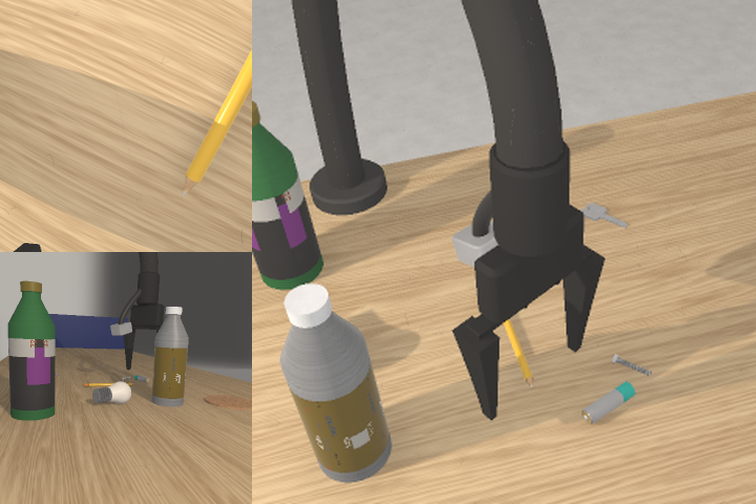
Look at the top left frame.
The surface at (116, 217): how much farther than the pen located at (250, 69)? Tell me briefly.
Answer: Close to 1.2 in.
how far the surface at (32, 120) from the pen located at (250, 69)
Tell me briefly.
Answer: approx 4.1 in
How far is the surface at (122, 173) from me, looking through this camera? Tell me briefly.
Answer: Maybe 5.3 in.
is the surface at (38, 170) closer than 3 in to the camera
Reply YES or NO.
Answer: NO.
